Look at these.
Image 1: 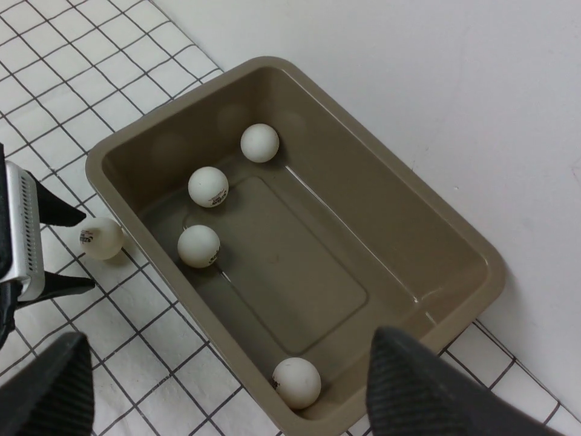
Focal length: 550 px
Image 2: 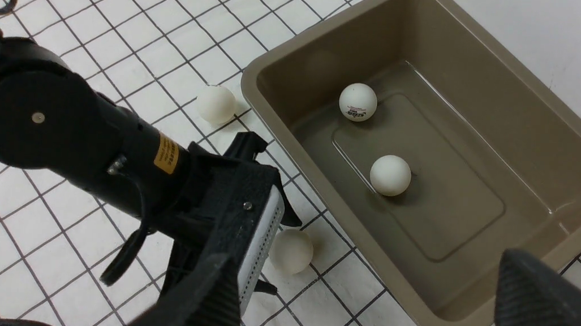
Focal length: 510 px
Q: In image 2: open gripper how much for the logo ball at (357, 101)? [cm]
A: 4.0 centimetres
